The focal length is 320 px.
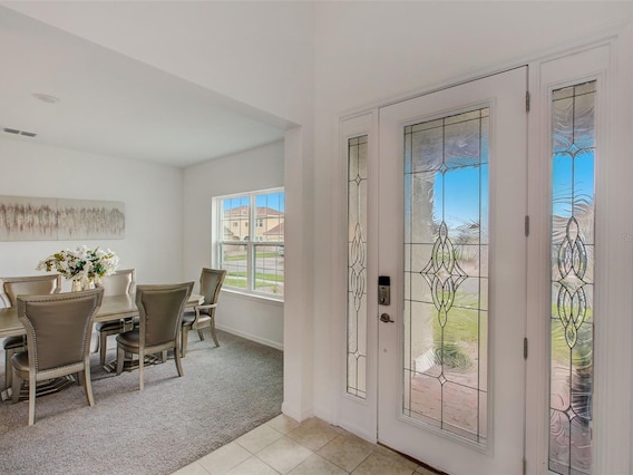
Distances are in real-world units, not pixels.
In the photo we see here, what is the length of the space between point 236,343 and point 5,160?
3.93 metres

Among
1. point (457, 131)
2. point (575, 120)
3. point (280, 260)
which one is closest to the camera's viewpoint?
point (575, 120)

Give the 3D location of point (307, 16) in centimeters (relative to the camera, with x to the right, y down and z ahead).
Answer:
(-8, -180, 258)

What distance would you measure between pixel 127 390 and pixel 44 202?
3.14 metres

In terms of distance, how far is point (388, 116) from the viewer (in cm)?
219

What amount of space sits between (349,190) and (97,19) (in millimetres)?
1736

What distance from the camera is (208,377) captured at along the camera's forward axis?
328 centimetres

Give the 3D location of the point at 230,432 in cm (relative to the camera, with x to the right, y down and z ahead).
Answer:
(-65, 146, 235)

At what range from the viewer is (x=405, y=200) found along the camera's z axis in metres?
2.11

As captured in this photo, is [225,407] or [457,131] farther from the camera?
[225,407]

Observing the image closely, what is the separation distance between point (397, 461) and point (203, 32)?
9.71 feet

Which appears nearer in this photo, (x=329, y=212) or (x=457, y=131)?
(x=457, y=131)

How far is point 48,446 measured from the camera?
7.05 feet

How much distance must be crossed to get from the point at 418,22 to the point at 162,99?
229 cm

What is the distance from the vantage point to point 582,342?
1.58 m

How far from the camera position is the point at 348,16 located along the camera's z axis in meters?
2.40

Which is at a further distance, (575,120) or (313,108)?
(313,108)

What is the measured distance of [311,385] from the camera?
261 centimetres

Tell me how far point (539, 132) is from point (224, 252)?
4545 millimetres

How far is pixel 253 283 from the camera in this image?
4.74 meters

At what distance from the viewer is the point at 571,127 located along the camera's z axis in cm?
160

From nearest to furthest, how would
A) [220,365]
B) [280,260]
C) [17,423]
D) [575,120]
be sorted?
[575,120] < [17,423] < [220,365] < [280,260]

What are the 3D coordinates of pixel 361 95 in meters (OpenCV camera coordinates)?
(0.32, -1.04, 2.32)
